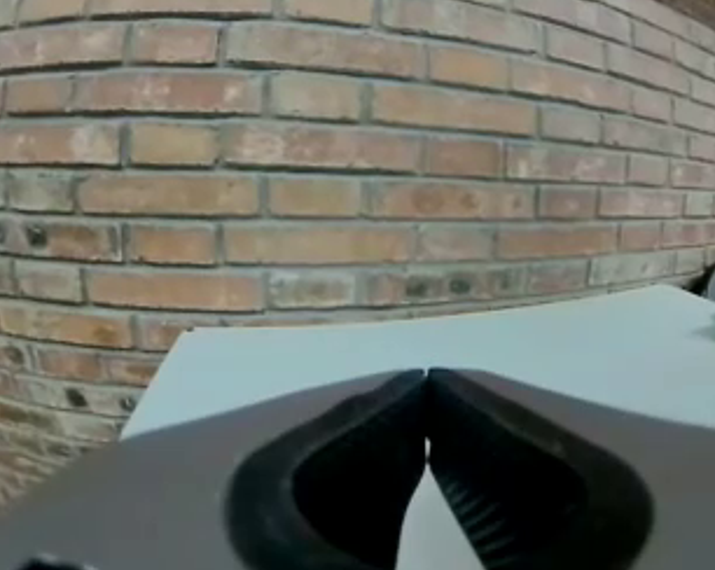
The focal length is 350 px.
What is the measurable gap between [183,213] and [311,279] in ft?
0.555

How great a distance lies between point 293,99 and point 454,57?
203mm

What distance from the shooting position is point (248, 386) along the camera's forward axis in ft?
1.096

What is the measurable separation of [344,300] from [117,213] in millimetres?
293

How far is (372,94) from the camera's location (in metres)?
0.368

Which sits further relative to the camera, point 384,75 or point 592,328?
point 592,328

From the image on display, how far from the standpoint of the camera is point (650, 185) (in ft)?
1.484

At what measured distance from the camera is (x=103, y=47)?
31.6 centimetres

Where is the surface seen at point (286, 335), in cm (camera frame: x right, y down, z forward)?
(-8.3, 5.9, 42.5)

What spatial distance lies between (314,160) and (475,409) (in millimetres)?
355

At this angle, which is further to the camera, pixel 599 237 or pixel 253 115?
pixel 599 237

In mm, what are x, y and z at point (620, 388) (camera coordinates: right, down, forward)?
(252, 117, 296)

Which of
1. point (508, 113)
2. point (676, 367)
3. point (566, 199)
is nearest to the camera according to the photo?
point (676, 367)

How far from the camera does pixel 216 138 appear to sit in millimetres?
369

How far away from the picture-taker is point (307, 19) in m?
0.330

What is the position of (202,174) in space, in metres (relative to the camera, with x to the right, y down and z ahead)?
(-0.180, -0.119, 0.382)

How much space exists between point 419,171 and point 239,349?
29.0 centimetres

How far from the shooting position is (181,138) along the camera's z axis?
36.5 centimetres

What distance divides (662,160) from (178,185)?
2.404 feet

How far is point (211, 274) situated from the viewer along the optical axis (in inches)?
16.70

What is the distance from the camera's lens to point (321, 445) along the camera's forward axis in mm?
76

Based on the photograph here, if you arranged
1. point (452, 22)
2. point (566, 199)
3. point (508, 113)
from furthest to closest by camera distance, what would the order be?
point (566, 199) → point (508, 113) → point (452, 22)

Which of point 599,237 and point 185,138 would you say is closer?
point 185,138
